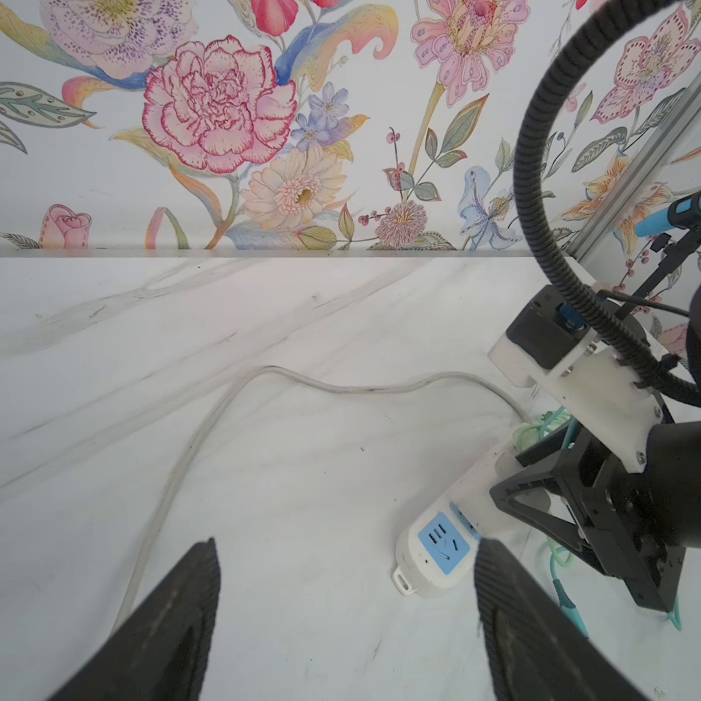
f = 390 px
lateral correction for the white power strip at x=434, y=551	right
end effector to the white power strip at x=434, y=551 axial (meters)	0.14
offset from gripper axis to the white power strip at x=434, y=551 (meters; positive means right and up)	0.07, -0.19
